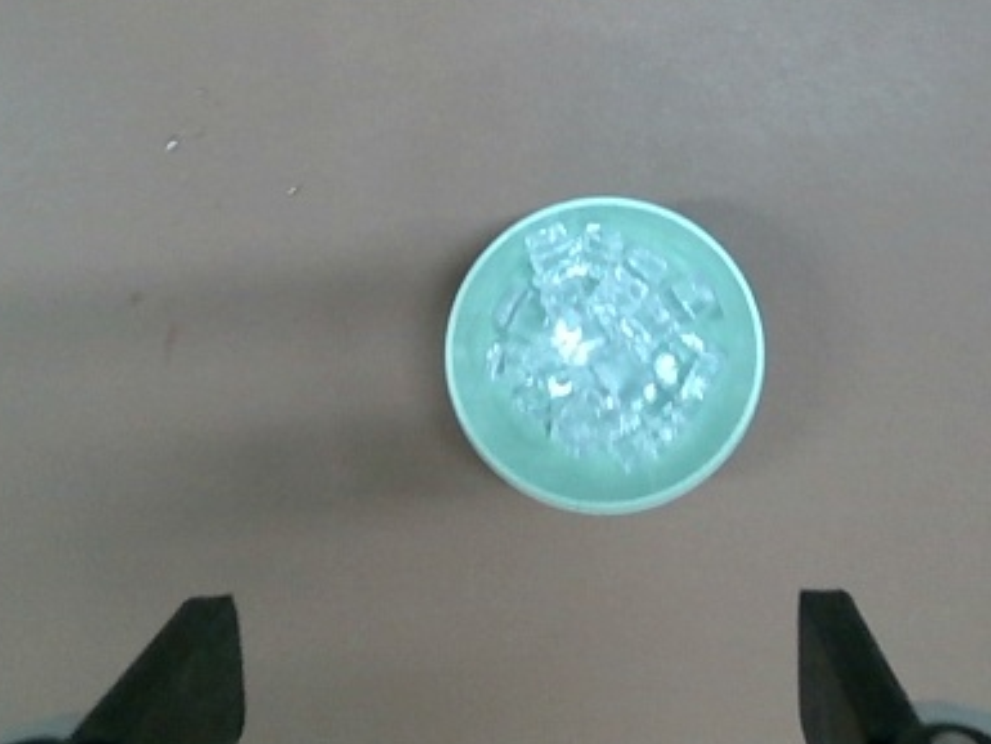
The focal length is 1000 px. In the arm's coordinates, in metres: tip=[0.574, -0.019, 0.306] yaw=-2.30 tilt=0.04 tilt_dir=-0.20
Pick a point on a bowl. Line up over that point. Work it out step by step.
Bowl: at (606, 364)
Where the gripper would land: (569, 337)
Offset right in the image ≈ 0.016 m
Offset up in the image ≈ -0.012 m
Image right, in the arm's axes = (cos(yaw), sin(yaw)) = (cos(-2.30), sin(-2.30)) = (-0.666, -0.746)
Image up, in the arm's axes = (-sin(yaw), cos(yaw)) = (0.746, -0.666)
Move = offset right · image right + offset up · image up = 0.016 · (-0.666, -0.746) + (-0.012) · (0.746, -0.666) = (-0.020, -0.004) m
New position = tip + move = (0.574, -0.019) + (-0.020, -0.004) = (0.554, -0.023) m
Length of the move = √((-0.020)² + (-0.004)²) = 0.02040 m
Lined up before moving (within 0.02 m)? 0.02040 ≥ 0.02, so no
